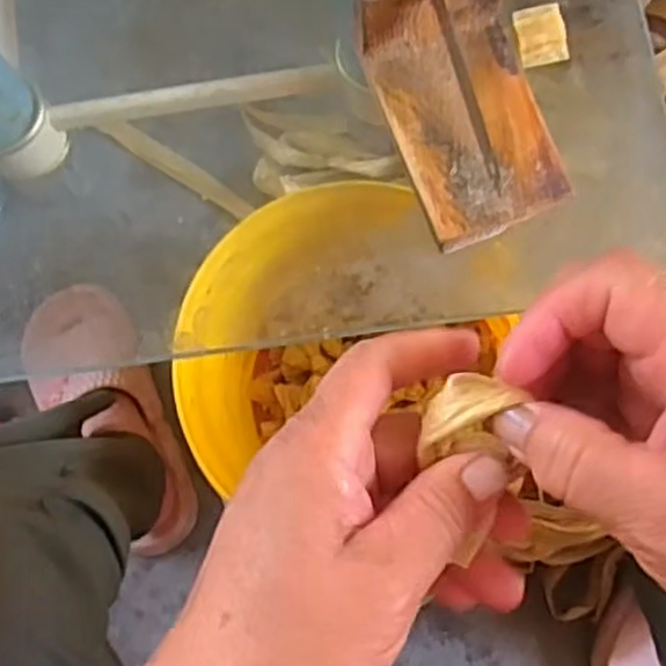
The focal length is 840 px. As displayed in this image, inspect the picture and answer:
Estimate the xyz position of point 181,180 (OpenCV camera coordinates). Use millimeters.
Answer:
(-151, -154, 847)

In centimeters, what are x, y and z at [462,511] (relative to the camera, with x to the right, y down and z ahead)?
(3.7, 5.1, 24.0)

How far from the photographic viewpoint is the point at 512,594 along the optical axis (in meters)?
0.266

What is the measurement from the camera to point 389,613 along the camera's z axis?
22.1cm

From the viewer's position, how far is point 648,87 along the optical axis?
1.213 feet

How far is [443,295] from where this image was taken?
0.355m

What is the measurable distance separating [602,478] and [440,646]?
0.594 m

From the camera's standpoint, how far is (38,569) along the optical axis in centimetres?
40.6

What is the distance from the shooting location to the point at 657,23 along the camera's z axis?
30.60 inches

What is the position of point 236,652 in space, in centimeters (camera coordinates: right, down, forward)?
(-2.4, 8.0, 21.6)

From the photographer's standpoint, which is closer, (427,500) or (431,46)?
(427,500)

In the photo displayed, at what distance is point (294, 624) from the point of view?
217mm

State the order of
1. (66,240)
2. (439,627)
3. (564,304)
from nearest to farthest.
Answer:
1. (564,304)
2. (439,627)
3. (66,240)

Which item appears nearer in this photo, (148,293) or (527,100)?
(527,100)

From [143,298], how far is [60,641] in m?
0.495

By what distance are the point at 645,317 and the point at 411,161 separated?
0.162m

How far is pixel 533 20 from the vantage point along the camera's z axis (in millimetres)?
372

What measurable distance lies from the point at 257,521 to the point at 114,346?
58.6cm

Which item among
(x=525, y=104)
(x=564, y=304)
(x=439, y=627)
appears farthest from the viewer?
(x=439, y=627)

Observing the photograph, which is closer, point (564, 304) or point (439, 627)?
point (564, 304)

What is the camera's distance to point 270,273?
627mm
